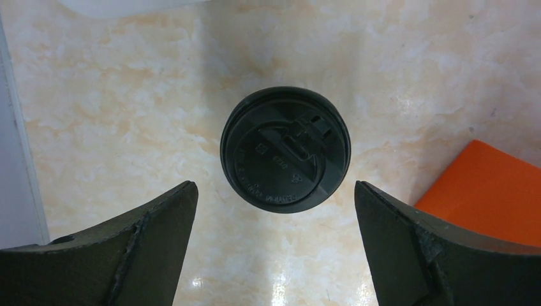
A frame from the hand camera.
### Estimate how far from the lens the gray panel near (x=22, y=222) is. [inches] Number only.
13.5

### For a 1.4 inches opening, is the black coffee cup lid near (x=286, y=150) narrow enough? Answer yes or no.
no

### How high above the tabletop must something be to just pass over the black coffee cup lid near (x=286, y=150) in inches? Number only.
4.7

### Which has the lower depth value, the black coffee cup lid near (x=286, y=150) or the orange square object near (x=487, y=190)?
black coffee cup lid

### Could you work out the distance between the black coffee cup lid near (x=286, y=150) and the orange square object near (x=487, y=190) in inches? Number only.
7.5

